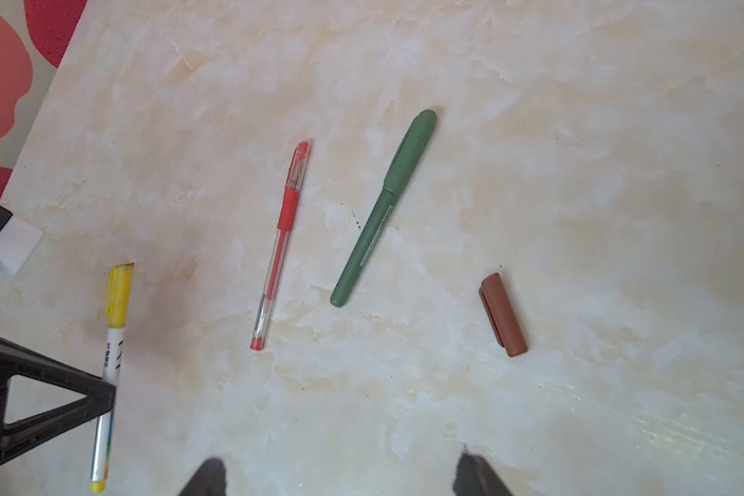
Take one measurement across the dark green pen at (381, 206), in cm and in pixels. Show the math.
Real span ≈ 13.9 cm
Edge pixels: (333, 304), (430, 110)
Span in the image = sqrt((430 - 333)^2 + (304 - 110)^2) = 217 px
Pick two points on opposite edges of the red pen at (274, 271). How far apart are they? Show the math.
Real span ≈ 15.1 cm
Edge pixels: (257, 350), (303, 142)
Span in the image = sqrt((303 - 257)^2 + (350 - 142)^2) = 213 px
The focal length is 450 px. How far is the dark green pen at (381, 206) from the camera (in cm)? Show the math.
Depth = focal length * real span / span in the image = 450 * 13.9 / 217 = 28.8 cm
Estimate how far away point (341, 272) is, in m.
0.32
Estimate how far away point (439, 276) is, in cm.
28.3
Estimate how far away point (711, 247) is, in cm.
22.3
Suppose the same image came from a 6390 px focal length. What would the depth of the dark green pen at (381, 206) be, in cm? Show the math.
Depth = focal length * real span / span in the image = 6390 * 13.9 / 217 = 409.3 cm
